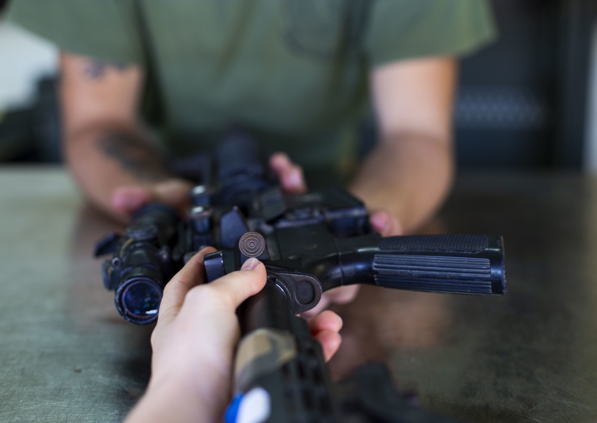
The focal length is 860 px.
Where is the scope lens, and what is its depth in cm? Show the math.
Position in the image: (141, 300)
Edges: (141, 321), (142, 280)
Span in the image = √((142 − 141)² + (321 − 280)²) = 41 px
Actual span ≈ 2.7 cm
Depth = focal length × actual span ÷ span in the image = 860 × 2.7 ÷ 41 = 56.6 cm
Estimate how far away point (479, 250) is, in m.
0.560
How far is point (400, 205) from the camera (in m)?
0.786
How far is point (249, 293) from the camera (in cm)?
51.6
